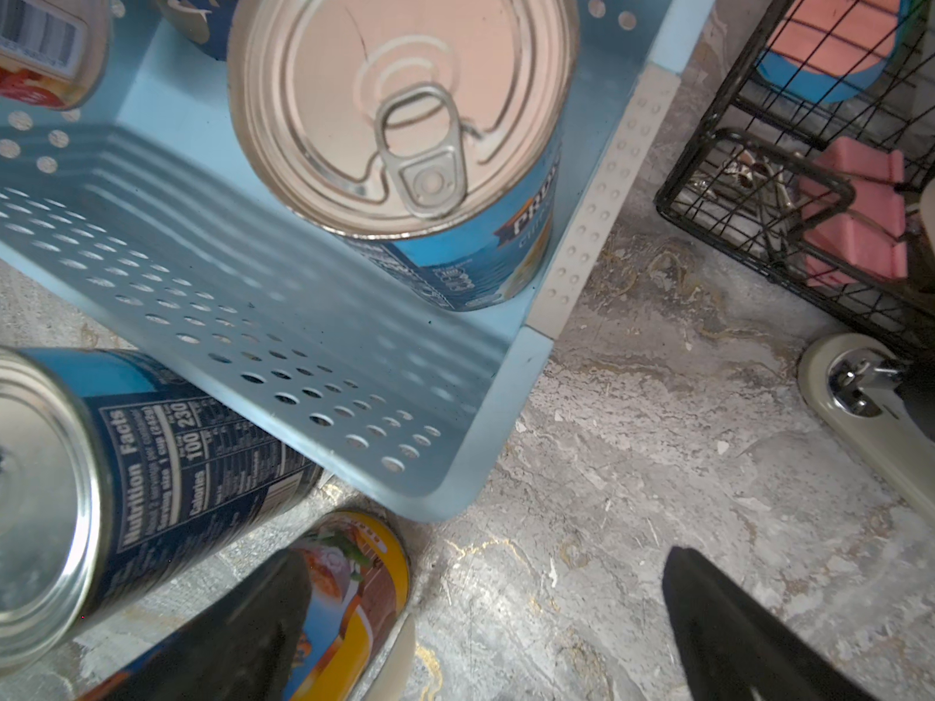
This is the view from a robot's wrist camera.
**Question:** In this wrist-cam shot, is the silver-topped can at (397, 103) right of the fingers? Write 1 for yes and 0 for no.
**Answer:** 0

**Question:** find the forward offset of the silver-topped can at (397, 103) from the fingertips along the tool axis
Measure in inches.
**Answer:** 1.9 inches.

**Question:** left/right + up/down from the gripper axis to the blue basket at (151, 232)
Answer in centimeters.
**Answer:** 20.0 centimeters to the left, 4.1 centimeters up.

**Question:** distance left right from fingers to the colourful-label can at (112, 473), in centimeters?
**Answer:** 10.4 centimeters to the left.

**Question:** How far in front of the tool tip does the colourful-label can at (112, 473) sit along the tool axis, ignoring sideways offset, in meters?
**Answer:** 0.017 meters.

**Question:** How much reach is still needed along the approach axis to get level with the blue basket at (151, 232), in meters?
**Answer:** 0.168 meters.

